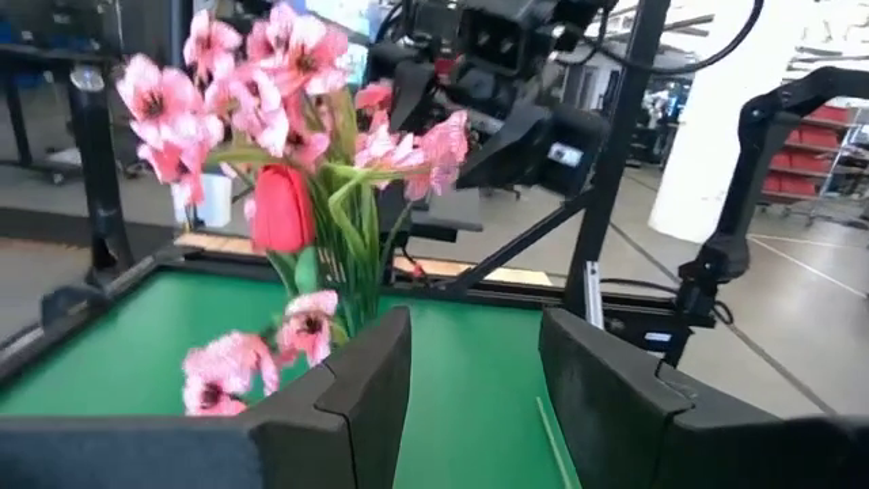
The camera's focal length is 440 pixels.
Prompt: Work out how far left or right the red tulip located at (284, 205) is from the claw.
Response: left by 3.2 inches

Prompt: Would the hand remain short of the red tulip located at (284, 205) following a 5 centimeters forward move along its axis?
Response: yep

